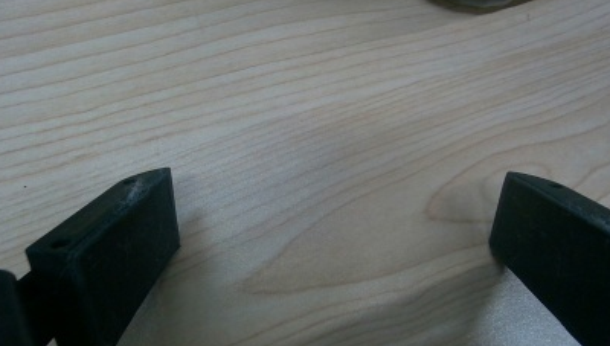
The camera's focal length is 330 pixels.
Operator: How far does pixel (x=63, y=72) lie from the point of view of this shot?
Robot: That's 0.125 metres.
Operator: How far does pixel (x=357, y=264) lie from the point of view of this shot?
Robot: That's 0.096 metres.
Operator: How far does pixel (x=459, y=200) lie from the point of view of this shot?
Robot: That's 0.105 metres.
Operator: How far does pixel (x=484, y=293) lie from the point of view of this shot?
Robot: That's 0.093 metres.
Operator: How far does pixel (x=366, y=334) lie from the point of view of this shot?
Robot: That's 0.089 metres.
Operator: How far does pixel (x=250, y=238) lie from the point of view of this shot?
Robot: That's 0.099 metres.
